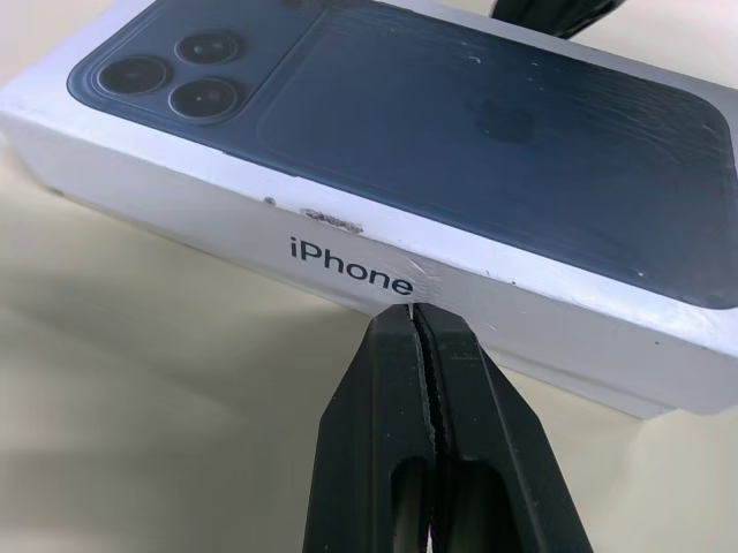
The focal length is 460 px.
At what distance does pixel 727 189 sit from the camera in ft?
0.331

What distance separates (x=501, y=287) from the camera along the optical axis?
0.085 metres

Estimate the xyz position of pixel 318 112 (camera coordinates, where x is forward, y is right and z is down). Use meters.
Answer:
(0.101, -0.011, -0.037)

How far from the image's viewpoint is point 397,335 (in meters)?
0.074

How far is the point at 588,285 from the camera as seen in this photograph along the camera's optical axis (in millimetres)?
84

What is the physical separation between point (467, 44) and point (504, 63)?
12mm

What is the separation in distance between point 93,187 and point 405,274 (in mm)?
79

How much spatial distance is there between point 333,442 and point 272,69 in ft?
0.292

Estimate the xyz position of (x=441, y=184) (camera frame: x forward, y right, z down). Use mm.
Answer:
(93, 15, -19)

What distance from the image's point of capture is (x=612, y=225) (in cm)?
9.3

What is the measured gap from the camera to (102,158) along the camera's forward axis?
0.317 ft

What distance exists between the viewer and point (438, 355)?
0.233 feet

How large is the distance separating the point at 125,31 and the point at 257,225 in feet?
0.211

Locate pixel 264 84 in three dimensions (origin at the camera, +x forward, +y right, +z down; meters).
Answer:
(0.105, -0.024, -0.045)

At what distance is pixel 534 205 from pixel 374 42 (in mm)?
63

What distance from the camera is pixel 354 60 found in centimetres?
11.3

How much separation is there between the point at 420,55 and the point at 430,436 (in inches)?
3.85

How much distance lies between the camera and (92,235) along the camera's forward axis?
119mm
